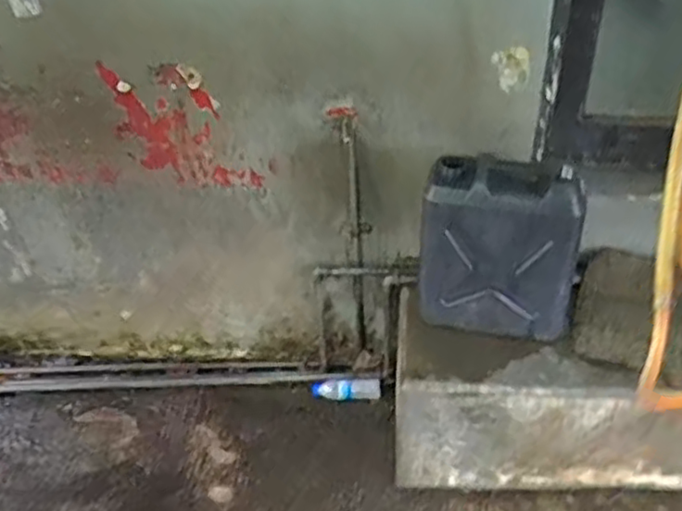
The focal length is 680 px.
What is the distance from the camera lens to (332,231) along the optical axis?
1691 mm

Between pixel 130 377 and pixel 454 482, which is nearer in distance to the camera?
pixel 454 482

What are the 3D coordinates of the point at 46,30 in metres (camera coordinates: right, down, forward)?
(-0.606, -0.465, 1.404)

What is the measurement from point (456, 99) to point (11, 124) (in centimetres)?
100.7

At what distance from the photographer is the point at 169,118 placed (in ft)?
5.048

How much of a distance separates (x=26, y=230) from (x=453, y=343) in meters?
1.109

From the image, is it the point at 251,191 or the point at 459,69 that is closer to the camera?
the point at 459,69

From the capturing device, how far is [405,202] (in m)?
1.634

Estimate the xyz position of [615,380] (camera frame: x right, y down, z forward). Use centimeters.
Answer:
(58.0, 26.5, 143.9)

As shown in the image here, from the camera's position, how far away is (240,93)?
58.46 inches

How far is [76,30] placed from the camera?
140.6 centimetres

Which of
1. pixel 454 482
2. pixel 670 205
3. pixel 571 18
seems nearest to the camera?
pixel 670 205

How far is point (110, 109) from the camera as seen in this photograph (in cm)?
153.1

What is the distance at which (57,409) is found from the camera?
185.8cm

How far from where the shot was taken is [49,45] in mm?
1431

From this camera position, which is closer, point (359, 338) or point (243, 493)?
point (243, 493)

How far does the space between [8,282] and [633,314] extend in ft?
5.263

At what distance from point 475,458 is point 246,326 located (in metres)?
0.713

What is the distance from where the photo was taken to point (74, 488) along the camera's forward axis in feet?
5.500

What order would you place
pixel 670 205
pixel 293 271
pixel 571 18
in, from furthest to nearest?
pixel 293 271, pixel 571 18, pixel 670 205

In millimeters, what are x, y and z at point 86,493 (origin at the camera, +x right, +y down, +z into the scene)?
(-621, 582, 1663)

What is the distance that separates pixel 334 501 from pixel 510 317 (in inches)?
23.56

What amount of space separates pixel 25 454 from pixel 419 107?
1.319 metres
